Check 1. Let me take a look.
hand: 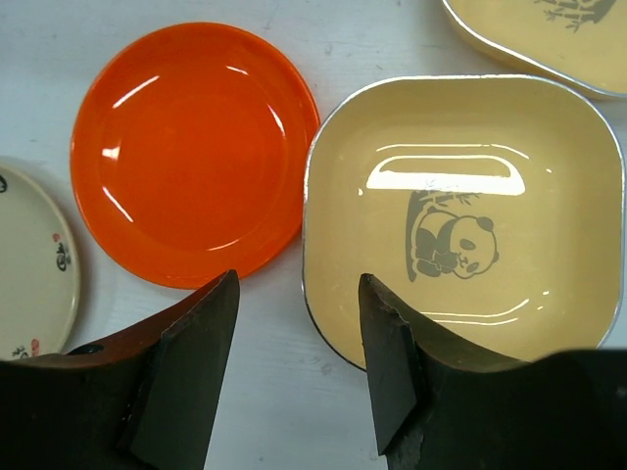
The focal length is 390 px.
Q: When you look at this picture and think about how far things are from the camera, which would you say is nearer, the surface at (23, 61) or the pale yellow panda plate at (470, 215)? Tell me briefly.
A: Should be the pale yellow panda plate at (470, 215).
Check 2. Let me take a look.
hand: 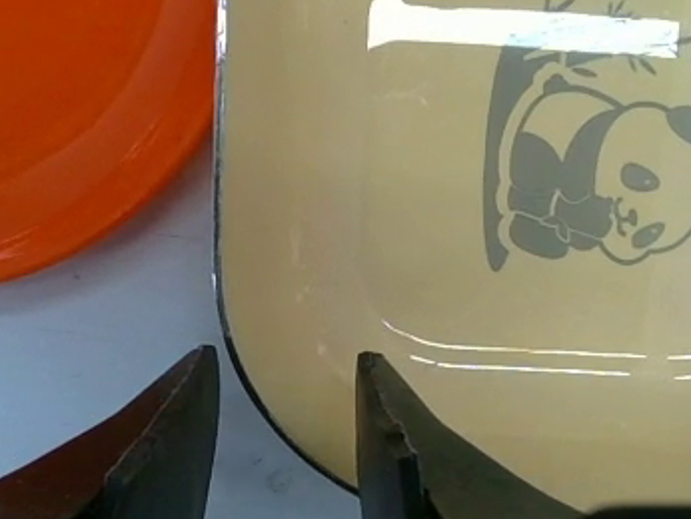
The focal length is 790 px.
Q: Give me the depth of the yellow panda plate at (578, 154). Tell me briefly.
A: Approximately 16.6 centimeters.
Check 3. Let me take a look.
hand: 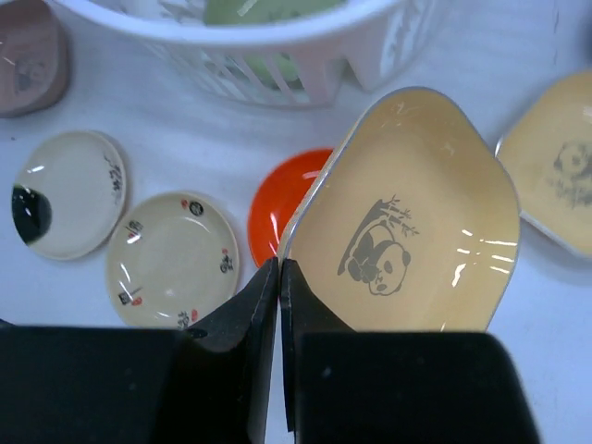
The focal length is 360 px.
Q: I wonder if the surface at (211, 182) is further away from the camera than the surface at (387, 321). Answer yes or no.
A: Yes
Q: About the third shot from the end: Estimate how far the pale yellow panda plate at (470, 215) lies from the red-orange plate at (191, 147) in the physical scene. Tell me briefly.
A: Close to 16.5 centimeters.
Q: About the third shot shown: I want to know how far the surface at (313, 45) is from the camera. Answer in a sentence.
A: That's 23.6 centimeters.
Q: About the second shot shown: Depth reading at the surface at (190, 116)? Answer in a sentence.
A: The camera is 15.6 centimeters from the surface at (190, 116).
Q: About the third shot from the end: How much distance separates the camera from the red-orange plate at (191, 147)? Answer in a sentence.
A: The red-orange plate at (191, 147) sits about 22.9 centimeters away.
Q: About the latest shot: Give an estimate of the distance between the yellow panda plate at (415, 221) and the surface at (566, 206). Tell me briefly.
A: Looks like 20.1 centimeters.
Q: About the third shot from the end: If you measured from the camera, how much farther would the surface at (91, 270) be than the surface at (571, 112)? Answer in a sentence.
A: It's 6.2 centimeters deeper.
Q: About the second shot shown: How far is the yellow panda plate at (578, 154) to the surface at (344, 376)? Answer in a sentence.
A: The distance is about 6.8 centimeters.
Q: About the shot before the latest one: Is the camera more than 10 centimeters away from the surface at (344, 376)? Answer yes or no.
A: Yes
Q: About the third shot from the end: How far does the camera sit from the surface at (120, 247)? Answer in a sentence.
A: I'd estimate 22.3 centimeters.
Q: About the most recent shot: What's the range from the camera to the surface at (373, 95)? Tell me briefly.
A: Maybe 36.5 centimeters.
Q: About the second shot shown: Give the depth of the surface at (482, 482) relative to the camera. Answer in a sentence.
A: Its depth is about 8.5 centimeters.
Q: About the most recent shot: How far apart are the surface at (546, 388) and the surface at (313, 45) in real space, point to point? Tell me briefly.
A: Around 33.0 centimeters.
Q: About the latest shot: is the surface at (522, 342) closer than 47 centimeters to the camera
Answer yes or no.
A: Yes
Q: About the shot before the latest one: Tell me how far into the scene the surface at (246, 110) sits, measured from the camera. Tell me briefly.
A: About 15.2 centimeters.
